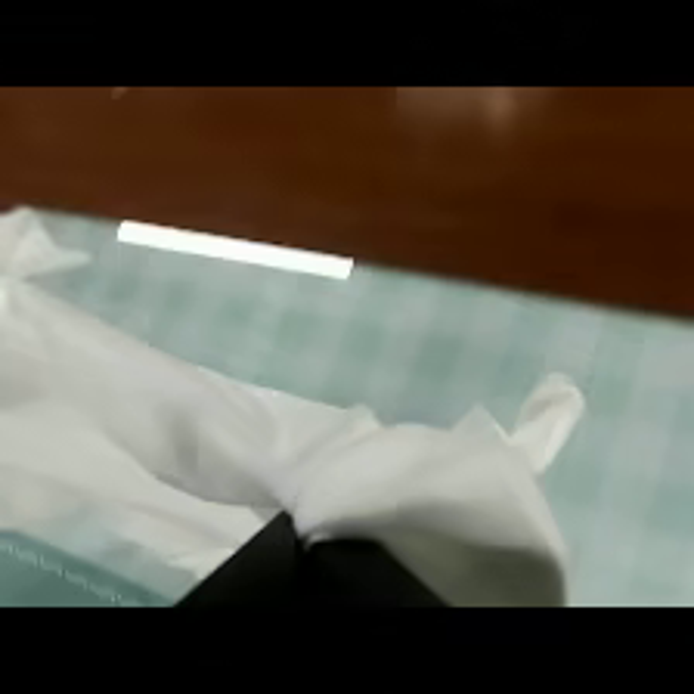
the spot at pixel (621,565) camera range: 57 centimetres.
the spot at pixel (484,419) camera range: 63 centimetres.
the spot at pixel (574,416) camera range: 61 centimetres.
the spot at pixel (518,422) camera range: 62 centimetres.
